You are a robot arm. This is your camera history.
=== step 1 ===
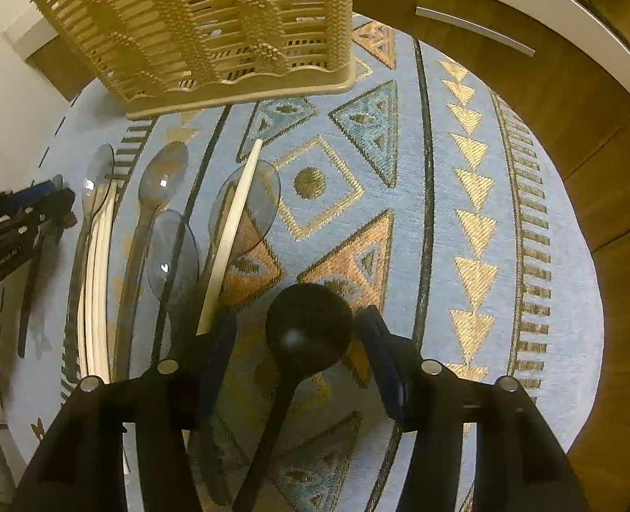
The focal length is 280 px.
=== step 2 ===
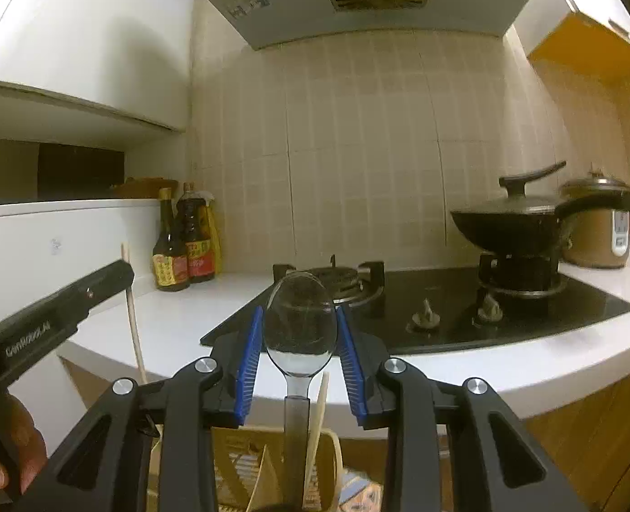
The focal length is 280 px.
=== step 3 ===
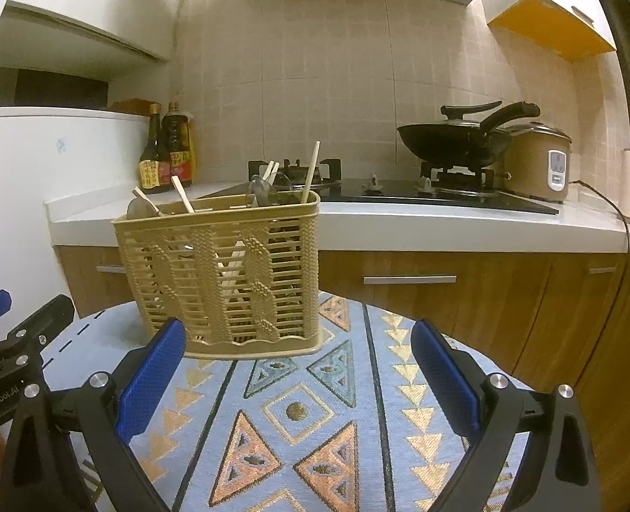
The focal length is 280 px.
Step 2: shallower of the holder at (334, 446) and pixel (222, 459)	the holder at (334, 446)
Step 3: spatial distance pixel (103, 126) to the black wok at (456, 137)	86.4 cm
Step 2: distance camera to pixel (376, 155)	75.0 cm
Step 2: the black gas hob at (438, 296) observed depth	47.7 cm
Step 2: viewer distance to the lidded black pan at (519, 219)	36.6 cm
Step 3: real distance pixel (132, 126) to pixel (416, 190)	79.7 cm
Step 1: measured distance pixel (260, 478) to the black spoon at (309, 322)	9.3 cm
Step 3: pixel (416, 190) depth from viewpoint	49.3 cm
